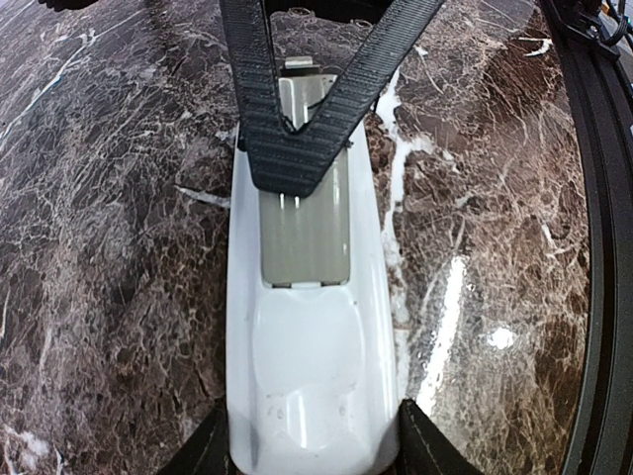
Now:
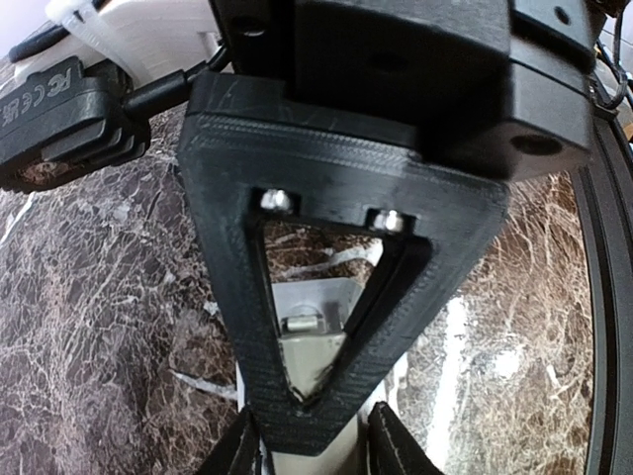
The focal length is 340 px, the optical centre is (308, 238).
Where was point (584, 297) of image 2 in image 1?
[577, 179]
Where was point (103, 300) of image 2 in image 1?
[120, 136]
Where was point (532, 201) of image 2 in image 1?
[527, 95]
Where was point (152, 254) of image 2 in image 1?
[173, 99]
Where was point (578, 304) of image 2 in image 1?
[571, 182]
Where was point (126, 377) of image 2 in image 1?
[130, 195]
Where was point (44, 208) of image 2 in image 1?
[72, 78]
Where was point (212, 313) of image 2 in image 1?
[222, 139]
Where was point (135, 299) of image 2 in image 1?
[151, 132]
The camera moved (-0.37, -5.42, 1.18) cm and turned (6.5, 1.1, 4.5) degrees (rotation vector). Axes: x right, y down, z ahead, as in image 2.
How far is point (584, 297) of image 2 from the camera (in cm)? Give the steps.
Same point in image 1: (577, 179)
Lens distortion: too large to triangulate
Estimated depth: about 12.7 cm
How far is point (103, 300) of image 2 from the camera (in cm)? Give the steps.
Same point in image 1: (120, 136)
Lens distortion: too large to triangulate
Estimated depth: about 13.5 cm
